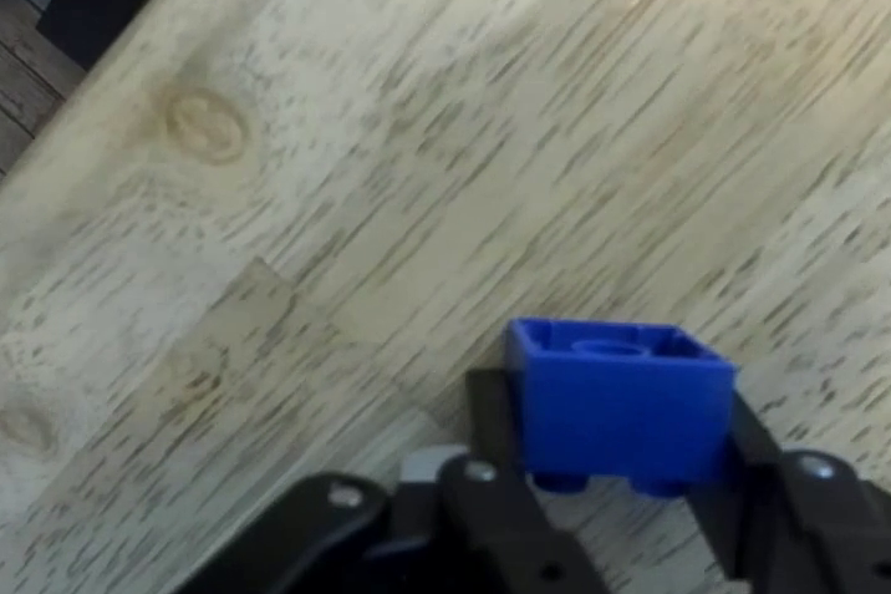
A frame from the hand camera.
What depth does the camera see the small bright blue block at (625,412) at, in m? about 0.138 metres
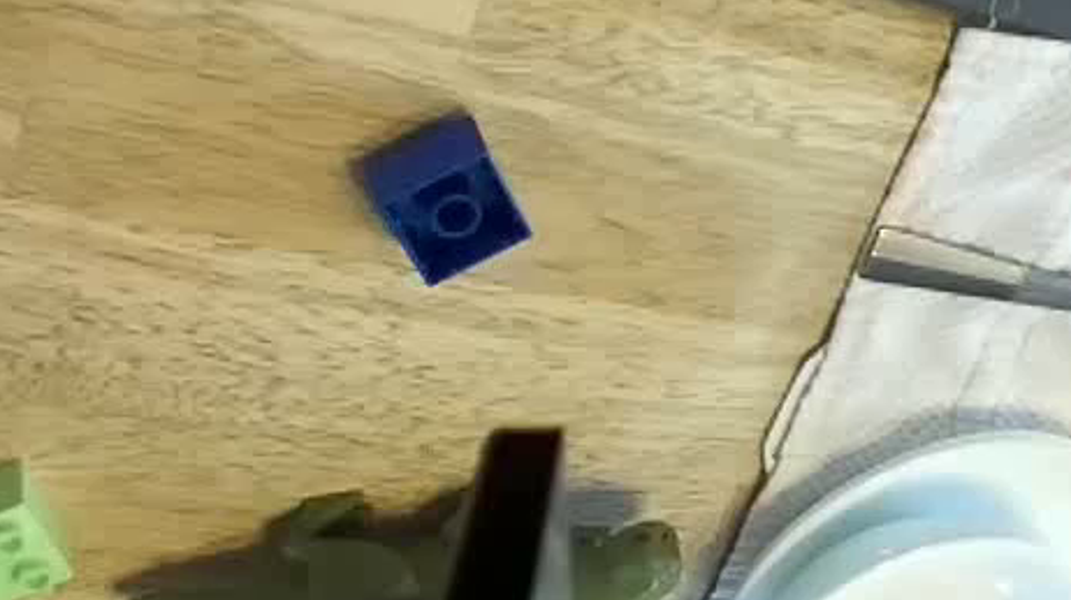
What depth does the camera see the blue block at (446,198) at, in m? about 0.446 metres
